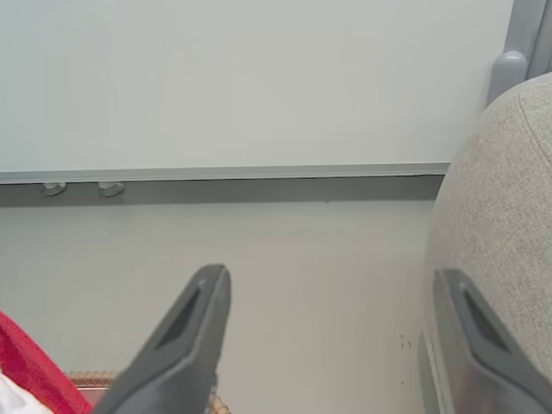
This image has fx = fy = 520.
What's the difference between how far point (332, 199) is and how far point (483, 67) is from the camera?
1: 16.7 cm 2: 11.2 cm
1: 16.7 cm
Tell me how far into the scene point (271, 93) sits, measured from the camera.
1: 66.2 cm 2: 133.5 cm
1: 66.2 cm
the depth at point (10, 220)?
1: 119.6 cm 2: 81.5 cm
2: 81.5 cm
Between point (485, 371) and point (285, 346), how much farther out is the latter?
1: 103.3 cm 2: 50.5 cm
2: 50.5 cm
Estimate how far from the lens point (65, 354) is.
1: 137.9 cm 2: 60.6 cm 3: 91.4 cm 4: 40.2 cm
2: 60.6 cm
